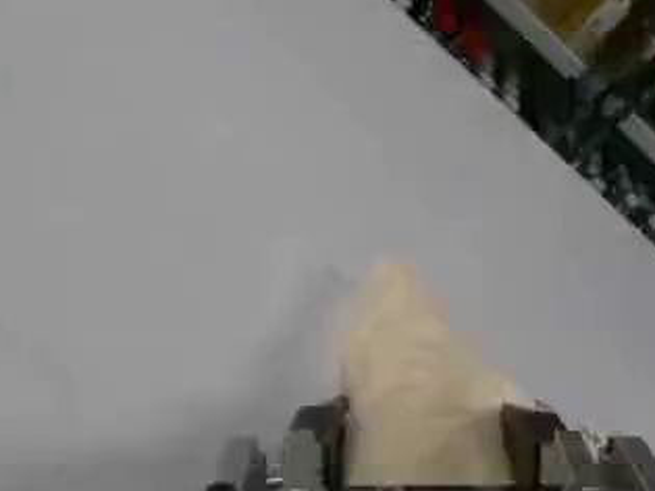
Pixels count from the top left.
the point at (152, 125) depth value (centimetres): 26.0
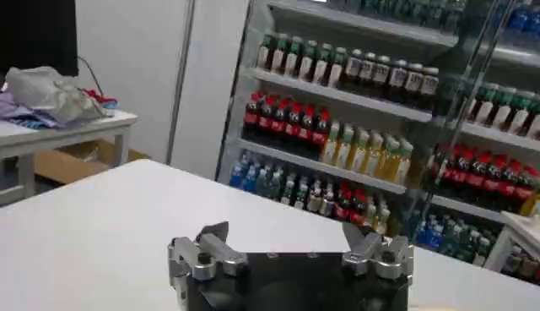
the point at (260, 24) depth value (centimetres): 137.8
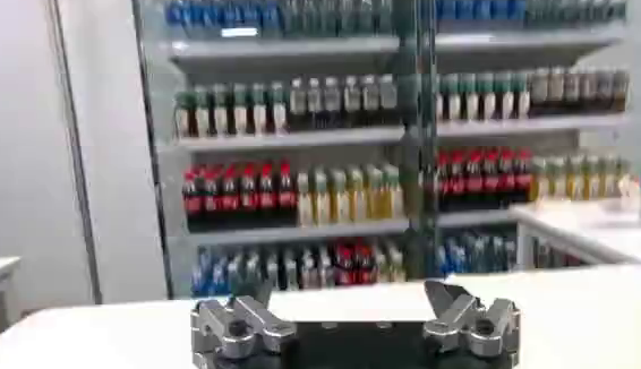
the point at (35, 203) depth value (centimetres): 197.8
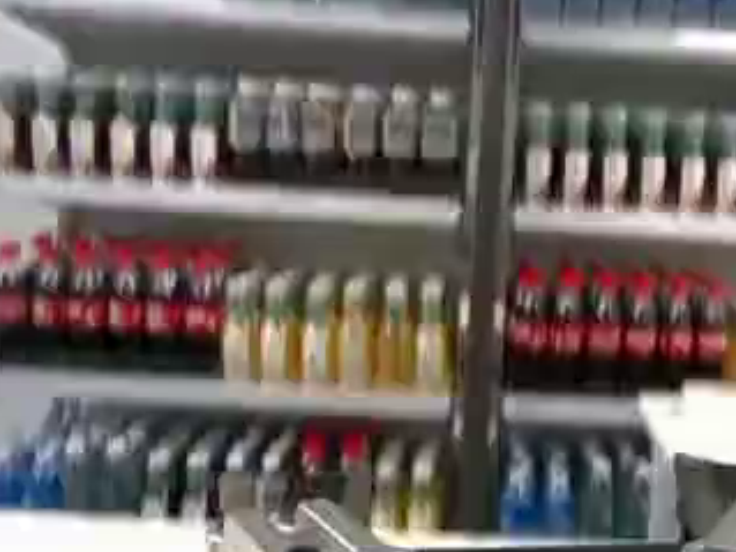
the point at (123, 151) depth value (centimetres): 152.1
